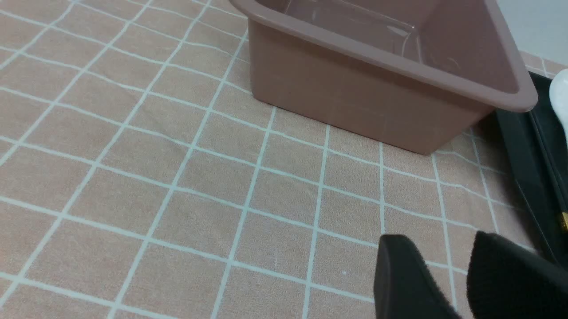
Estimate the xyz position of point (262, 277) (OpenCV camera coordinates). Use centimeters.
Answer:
(-1.4, 6.5, 23.1)

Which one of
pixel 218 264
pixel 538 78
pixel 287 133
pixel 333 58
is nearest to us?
pixel 218 264

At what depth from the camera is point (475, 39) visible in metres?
0.374

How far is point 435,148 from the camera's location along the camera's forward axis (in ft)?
1.084

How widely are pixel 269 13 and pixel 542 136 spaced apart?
324mm

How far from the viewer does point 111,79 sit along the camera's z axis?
0.302 m

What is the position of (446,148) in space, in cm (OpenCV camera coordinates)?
(14.4, -1.4, 36.2)

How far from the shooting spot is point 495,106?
265mm

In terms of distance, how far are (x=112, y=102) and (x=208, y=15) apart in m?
0.160

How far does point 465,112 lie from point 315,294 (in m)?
0.167

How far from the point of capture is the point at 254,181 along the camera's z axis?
0.276 meters

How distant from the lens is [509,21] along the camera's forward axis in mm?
541

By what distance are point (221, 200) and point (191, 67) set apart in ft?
0.451

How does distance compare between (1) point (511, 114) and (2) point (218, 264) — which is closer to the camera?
(2) point (218, 264)

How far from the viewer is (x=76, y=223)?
0.729ft

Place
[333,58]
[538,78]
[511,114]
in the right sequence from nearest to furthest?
[333,58] < [511,114] < [538,78]

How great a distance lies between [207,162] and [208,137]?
0.024 m

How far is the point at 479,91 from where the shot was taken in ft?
0.866

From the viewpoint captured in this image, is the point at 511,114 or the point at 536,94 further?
the point at 511,114

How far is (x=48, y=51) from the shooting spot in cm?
30.2

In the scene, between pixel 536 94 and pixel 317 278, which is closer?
pixel 317 278

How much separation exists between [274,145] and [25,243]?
0.168 meters

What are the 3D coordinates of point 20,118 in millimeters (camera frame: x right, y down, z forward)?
(-170, -30, 257)
